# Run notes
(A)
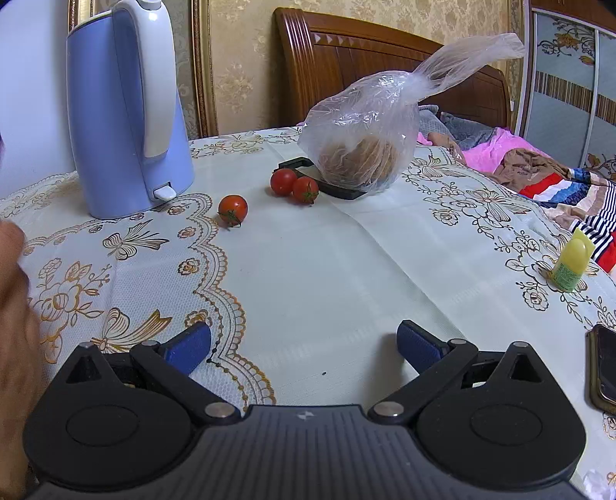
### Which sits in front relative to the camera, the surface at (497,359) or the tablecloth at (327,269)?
In this photo, of the surface at (497,359) and the tablecloth at (327,269), the one closer to the camera is the surface at (497,359).

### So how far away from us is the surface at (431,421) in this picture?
From the viewpoint of this photo, the surface at (431,421) is 0.049m away.

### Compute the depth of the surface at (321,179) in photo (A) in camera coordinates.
The surface at (321,179) in photo (A) is at a depth of 0.313m.

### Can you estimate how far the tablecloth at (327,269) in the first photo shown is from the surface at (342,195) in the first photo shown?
The actual distance between the surface at (342,195) in the first photo shown and the tablecloth at (327,269) in the first photo shown is close to 0.111m.

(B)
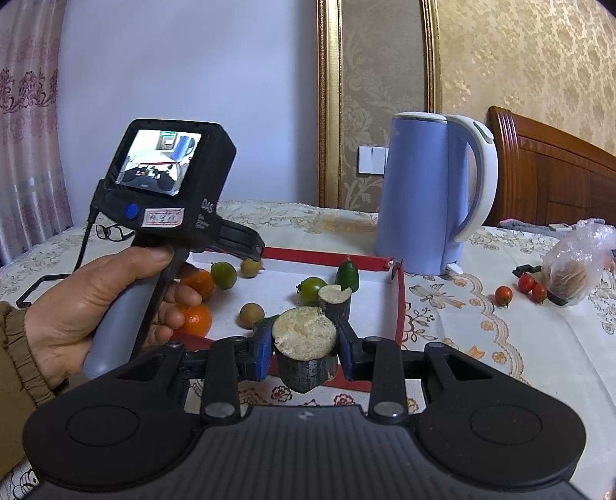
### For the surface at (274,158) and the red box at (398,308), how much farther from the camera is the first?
The difference in camera distance, the surface at (274,158) minus the red box at (398,308), is 0.694m.

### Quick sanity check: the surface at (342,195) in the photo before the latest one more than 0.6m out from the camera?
no

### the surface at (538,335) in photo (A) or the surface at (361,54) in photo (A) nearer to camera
In the depth comparison of the surface at (538,335) in photo (A) and the surface at (361,54) in photo (A), the closer one is the surface at (538,335) in photo (A).

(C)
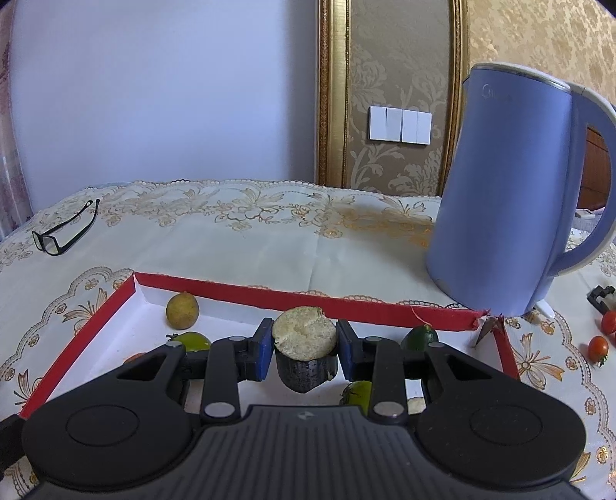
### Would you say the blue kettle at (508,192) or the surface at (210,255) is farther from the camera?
For the blue kettle at (508,192) versus the surface at (210,255), the deeper object is the surface at (210,255).

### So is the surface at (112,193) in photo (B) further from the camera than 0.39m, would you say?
no

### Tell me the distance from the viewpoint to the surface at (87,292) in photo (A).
The camera's distance to the surface at (87,292) in photo (A) comes out to 0.174m.

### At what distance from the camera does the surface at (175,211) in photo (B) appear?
Measured from the camera, the surface at (175,211) in photo (B) is 0.153m away.

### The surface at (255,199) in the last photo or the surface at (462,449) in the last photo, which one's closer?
Weighing the surface at (462,449) in the last photo against the surface at (255,199) in the last photo for camera distance, the nearer is the surface at (462,449) in the last photo.

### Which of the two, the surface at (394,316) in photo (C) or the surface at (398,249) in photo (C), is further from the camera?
Depth comparison of the surface at (394,316) in photo (C) and the surface at (398,249) in photo (C): the farther is the surface at (398,249) in photo (C).

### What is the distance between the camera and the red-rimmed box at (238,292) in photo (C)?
The distance between the lens and the red-rimmed box at (238,292) in photo (C) is 0.223m.

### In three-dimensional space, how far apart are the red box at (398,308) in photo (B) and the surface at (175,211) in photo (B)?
A straight line from the red box at (398,308) in photo (B) to the surface at (175,211) in photo (B) would be 0.232m long.

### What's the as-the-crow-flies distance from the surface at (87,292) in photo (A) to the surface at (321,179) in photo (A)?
The vector from the surface at (87,292) in photo (A) to the surface at (321,179) in photo (A) has a length of 0.258m.

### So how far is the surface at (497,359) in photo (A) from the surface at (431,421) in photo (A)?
The distance from the surface at (497,359) in photo (A) to the surface at (431,421) in photo (A) is 0.048m.

